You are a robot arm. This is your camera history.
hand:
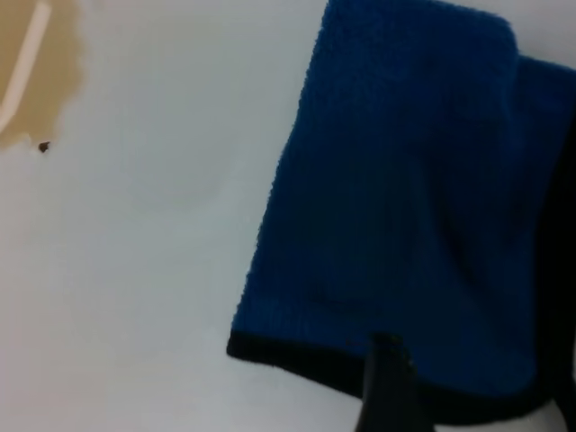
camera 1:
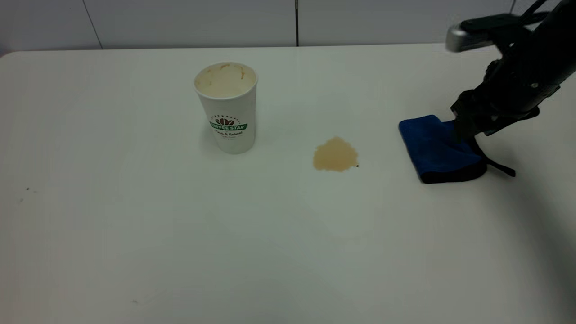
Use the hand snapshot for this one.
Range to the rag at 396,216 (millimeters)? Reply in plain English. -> 175mm or so.
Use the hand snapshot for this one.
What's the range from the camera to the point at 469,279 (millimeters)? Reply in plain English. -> About 170mm from the camera.
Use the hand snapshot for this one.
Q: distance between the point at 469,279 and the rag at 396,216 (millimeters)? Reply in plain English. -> About 30mm apart.
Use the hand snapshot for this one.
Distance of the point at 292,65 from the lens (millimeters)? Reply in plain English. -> About 189mm.
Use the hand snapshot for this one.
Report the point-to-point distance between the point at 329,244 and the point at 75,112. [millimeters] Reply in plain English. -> The distance is about 100mm.
